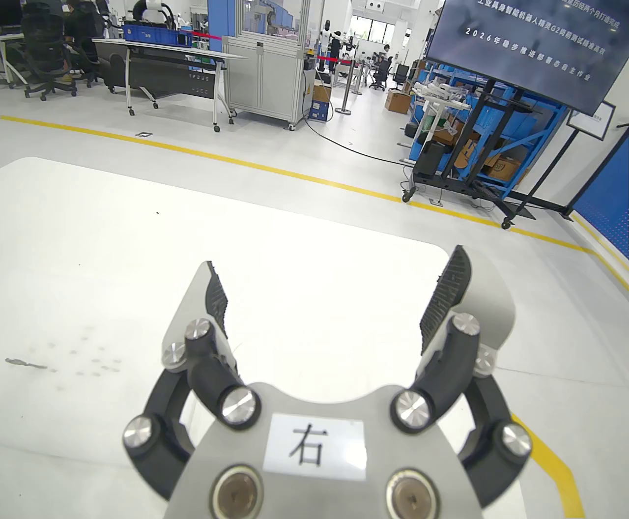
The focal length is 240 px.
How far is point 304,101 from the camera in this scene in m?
3.357

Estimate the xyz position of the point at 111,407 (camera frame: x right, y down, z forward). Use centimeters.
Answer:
(-20.8, 16.5, 21.9)

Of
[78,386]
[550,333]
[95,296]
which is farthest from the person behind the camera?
[550,333]

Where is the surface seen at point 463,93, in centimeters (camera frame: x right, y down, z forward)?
(166.0, -169.4, 254.1)

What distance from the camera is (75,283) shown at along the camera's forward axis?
0.306 m

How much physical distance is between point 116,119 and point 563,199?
522.2 cm

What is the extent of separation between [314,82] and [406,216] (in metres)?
2.716

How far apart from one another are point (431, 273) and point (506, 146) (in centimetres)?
278.7

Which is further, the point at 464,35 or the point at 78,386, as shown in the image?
the point at 464,35

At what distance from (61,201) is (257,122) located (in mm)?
3139

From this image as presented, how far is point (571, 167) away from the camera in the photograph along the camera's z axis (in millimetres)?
2287

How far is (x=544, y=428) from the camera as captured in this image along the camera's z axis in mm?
893

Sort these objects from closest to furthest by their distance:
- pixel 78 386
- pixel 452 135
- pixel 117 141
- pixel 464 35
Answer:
pixel 78 386 < pixel 464 35 < pixel 117 141 < pixel 452 135

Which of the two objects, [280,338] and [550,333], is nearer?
[280,338]

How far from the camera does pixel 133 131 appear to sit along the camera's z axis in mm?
2387

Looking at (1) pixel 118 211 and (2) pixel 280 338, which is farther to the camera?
(1) pixel 118 211

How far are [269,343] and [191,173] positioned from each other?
206.4 cm

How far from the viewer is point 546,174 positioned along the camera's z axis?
214.9 centimetres

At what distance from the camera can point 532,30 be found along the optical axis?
141.0 centimetres

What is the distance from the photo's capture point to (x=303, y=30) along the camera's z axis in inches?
102.86

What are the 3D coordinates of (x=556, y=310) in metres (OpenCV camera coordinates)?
(1.531, 0.413, 1.400)

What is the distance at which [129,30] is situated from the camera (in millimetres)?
2281

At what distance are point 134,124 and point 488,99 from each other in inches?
138.62
